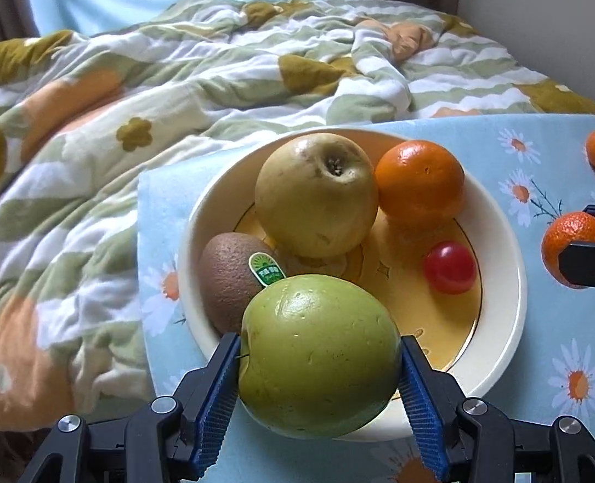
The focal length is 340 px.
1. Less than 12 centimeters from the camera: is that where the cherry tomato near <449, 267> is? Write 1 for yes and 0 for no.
0
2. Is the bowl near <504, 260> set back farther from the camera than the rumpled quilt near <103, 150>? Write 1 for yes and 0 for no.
0
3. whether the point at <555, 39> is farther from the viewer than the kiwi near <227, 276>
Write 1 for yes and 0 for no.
1
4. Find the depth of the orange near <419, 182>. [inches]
7.1 inches.
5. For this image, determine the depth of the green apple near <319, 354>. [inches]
3.3 inches.
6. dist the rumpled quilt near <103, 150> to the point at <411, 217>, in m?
0.526 meters.
